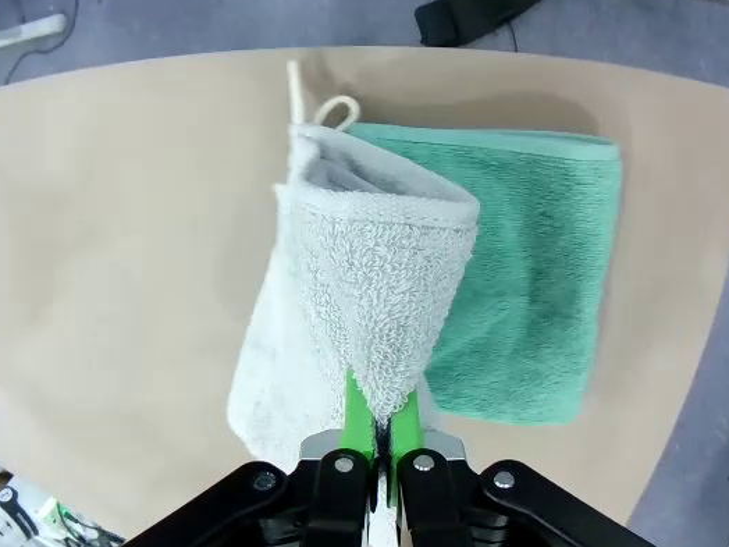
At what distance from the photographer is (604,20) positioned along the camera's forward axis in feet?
2.994

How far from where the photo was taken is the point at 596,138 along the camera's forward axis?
22.7 cm

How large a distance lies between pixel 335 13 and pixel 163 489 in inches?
40.75

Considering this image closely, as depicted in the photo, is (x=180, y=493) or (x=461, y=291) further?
(x=180, y=493)

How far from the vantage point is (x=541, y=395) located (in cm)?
28.1

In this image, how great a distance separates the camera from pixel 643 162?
0.784 feet

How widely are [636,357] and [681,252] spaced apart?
0.072 metres

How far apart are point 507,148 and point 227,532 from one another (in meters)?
0.210

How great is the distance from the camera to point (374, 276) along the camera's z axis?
12.4 centimetres

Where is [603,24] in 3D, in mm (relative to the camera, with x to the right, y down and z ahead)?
(518, -540, 917)

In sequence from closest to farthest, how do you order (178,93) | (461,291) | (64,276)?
(461,291)
(178,93)
(64,276)

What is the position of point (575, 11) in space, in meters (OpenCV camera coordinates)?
(0.456, -0.566, 0.925)

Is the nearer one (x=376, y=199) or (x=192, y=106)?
(x=376, y=199)

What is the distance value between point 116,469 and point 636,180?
0.590 metres

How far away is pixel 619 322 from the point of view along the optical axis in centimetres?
27.7

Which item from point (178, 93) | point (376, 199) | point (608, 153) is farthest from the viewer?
point (178, 93)

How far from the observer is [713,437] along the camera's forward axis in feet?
4.000

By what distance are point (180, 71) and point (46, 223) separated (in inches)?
8.13

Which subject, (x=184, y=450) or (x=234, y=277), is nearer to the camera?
(x=234, y=277)

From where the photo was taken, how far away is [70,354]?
45.0 cm

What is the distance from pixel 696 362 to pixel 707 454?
1393mm

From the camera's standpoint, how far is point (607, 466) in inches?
12.52

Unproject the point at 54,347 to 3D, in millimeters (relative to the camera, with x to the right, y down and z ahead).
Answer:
(-324, 78, 456)
